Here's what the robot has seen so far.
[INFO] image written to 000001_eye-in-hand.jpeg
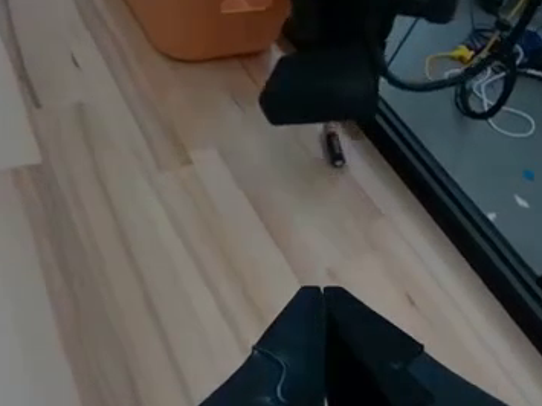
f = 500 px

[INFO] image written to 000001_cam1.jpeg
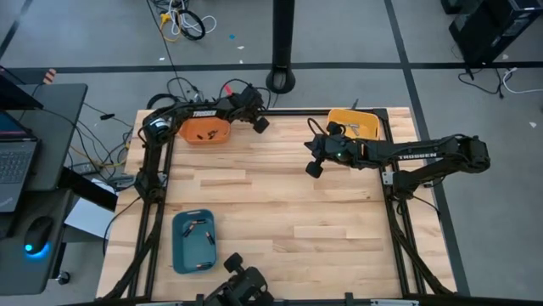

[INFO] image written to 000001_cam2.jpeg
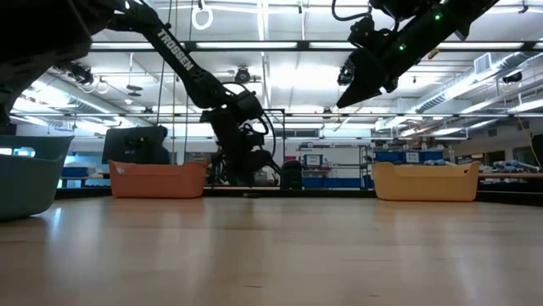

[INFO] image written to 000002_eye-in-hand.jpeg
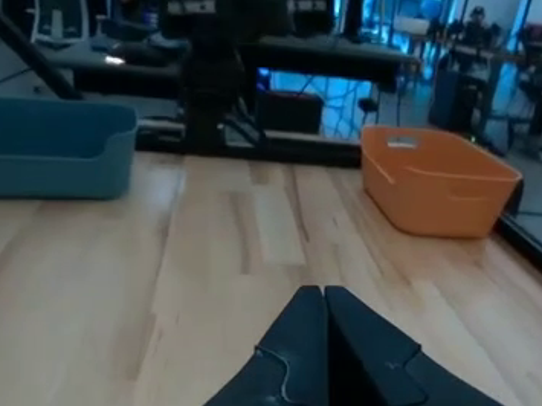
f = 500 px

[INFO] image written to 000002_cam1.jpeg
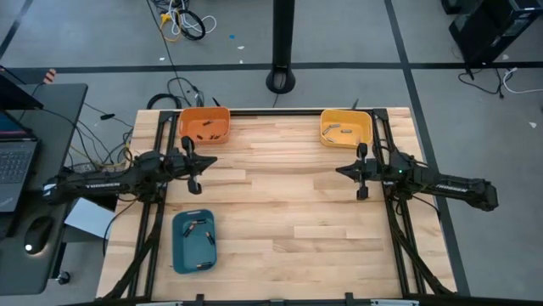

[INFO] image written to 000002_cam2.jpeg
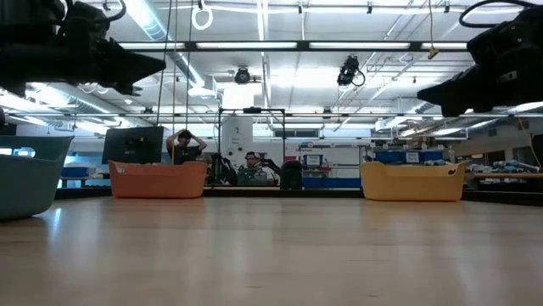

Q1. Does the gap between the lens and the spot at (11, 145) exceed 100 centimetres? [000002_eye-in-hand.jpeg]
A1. no

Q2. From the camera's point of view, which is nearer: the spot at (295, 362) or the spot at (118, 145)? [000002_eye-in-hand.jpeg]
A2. the spot at (295, 362)

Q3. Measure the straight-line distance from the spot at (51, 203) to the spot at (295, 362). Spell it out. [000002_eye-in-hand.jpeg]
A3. fifty-two centimetres

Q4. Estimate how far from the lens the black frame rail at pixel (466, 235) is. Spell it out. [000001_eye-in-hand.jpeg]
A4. thirty-six centimetres

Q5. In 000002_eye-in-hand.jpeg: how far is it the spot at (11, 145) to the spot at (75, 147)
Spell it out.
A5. seven centimetres

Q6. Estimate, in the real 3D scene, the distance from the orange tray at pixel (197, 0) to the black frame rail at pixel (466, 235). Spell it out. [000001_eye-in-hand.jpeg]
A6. twenty-six centimetres

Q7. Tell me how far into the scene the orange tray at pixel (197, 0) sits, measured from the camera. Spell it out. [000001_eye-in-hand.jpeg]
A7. thirty-seven centimetres

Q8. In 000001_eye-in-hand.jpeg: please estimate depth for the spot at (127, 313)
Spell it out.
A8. twenty-eight centimetres

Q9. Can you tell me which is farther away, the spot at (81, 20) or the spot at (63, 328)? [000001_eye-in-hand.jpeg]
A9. the spot at (81, 20)

